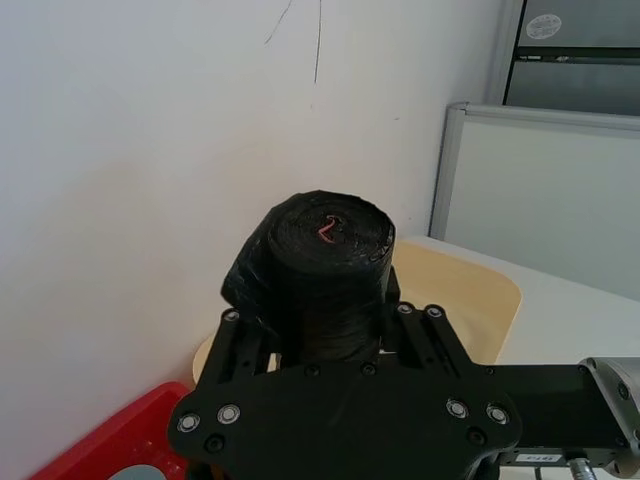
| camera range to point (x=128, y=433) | 33.1 centimeters |
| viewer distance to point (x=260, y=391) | 10.6 centimeters |
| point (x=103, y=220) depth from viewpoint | 28.6 centimeters |
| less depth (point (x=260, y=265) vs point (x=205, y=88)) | point (x=260, y=265) |
